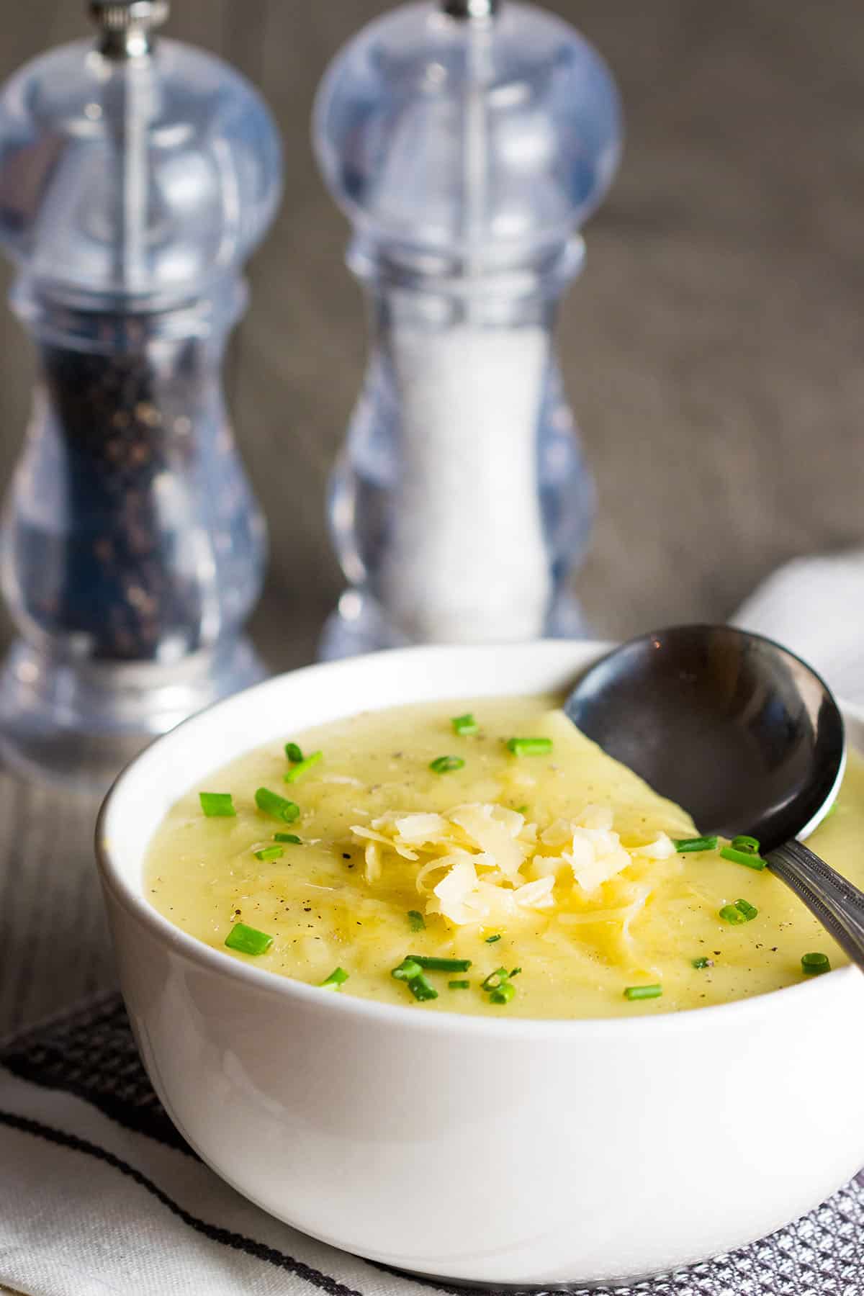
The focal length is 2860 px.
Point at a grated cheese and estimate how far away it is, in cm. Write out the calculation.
Location: (504, 860)
Edge pixels: (356, 842), (672, 855)
Apparent size = sqrt((672 - 356)**2 + (855 - 842)**2) = 316 px
Physical size ~ 5.1 cm
Depth = focal length * physical size / apparent size = 2860 * 5.1 / 316 = 46.2 cm
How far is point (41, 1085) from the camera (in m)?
0.509
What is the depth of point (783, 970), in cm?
44.2
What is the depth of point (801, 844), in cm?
48.1
